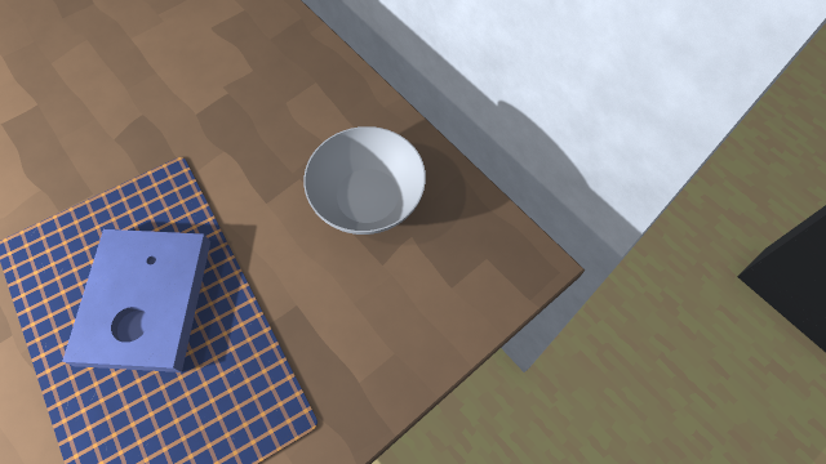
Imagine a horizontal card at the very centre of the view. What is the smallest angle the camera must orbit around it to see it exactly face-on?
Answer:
~25 deg.
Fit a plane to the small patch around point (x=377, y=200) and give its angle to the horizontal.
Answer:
~0 deg.
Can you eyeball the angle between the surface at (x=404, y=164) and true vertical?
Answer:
~39 deg.
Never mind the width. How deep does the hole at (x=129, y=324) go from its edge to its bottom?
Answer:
~1.4 cm.
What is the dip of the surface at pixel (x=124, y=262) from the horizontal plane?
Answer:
~0 deg.
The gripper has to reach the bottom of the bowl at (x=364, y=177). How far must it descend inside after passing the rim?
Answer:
~4.3 cm.
